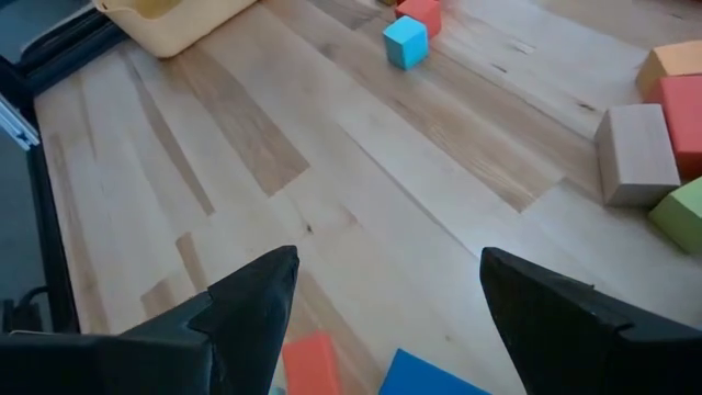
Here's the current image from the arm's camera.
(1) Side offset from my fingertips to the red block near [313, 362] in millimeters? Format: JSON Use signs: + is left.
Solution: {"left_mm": 37}
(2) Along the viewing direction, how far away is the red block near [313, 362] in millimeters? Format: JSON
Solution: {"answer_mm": 214}
